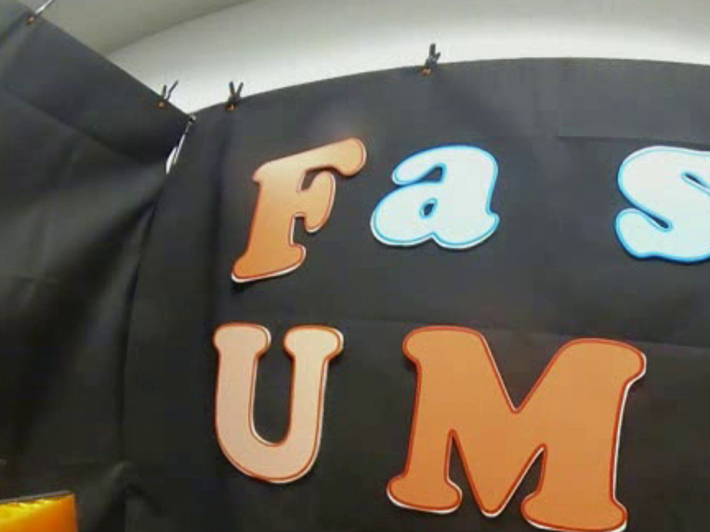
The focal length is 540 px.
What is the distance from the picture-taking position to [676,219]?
755 millimetres

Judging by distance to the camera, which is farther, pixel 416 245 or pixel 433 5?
pixel 433 5

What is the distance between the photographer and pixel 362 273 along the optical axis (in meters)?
0.974

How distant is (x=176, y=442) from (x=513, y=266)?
2.761 feet

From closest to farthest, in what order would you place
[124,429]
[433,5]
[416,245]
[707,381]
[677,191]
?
[707,381], [677,191], [416,245], [124,429], [433,5]

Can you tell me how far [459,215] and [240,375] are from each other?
546 mm

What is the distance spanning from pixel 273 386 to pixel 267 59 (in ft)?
3.622

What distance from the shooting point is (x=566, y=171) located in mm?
881

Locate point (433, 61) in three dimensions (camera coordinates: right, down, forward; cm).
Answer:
(14.1, -57.3, 120.0)

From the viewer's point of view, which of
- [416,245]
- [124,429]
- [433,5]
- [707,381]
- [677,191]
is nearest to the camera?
[707,381]

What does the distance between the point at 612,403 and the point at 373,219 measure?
0.582 meters

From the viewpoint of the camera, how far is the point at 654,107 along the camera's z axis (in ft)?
2.888

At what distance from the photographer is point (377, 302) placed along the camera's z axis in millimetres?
928

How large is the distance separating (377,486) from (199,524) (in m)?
0.524

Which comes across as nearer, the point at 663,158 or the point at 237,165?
the point at 663,158

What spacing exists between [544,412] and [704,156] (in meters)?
0.597

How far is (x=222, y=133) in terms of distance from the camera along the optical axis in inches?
54.62

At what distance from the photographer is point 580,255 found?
2.611 feet

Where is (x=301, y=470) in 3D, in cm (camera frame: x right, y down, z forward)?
(-11.2, 39.7, 87.5)

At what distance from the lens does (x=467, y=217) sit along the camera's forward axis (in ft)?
3.024

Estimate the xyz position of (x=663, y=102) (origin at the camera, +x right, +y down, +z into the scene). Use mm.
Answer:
(555, -408, 878)

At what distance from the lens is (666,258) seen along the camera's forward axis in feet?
2.405
